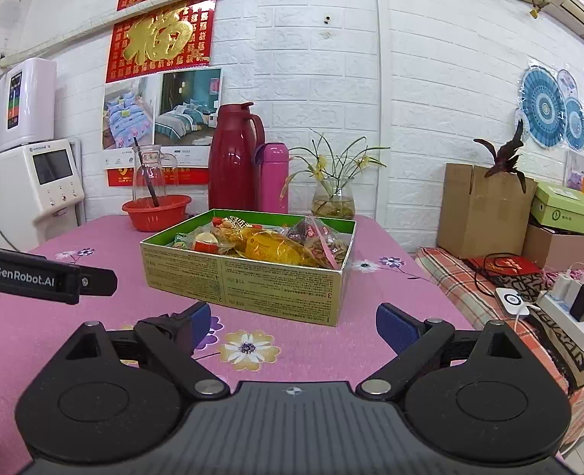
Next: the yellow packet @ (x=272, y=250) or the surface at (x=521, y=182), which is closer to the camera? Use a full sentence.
Depth-wise, of the yellow packet @ (x=272, y=250) and the surface at (x=521, y=182), the nearer is the yellow packet @ (x=272, y=250).

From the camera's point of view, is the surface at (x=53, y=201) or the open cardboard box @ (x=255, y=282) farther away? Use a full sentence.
As for the open cardboard box @ (x=255, y=282) and the surface at (x=53, y=201), the farther away is the surface at (x=53, y=201).

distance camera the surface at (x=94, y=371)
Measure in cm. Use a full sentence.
The surface at (x=94, y=371) is at a depth of 5.2 centimeters.

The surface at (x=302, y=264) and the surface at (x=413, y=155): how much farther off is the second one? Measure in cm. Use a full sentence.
Behind the surface at (x=302, y=264), at a greater camera distance, sits the surface at (x=413, y=155), by 39.4 centimeters.

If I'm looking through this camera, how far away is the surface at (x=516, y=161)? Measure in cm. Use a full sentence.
The surface at (x=516, y=161) appears at a camera distance of 55.9 centimeters.

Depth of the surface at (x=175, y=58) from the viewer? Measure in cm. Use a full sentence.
Seen from the camera, the surface at (x=175, y=58) lies at a depth of 63.8 centimeters.

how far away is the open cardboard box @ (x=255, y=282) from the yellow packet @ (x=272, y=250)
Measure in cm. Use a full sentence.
Measured point to point, the yellow packet @ (x=272, y=250) and the open cardboard box @ (x=255, y=282) are 4.4 centimeters apart.

